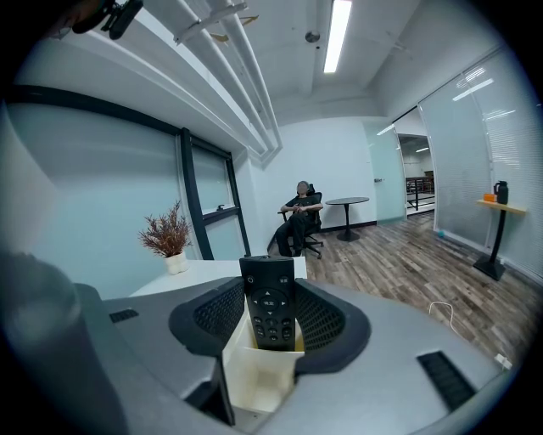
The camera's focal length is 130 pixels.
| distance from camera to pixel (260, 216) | 2.12 m. |
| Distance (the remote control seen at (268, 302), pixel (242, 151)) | 2.10 m. |
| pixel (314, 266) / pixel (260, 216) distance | 1.13 m. |
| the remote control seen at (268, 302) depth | 0.09 m. |
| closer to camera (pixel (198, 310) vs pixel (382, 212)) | Pixel (198, 310). |
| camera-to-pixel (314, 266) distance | 1.66 m. |
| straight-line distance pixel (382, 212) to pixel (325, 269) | 2.16 m. |
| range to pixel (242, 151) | 1.84 m. |
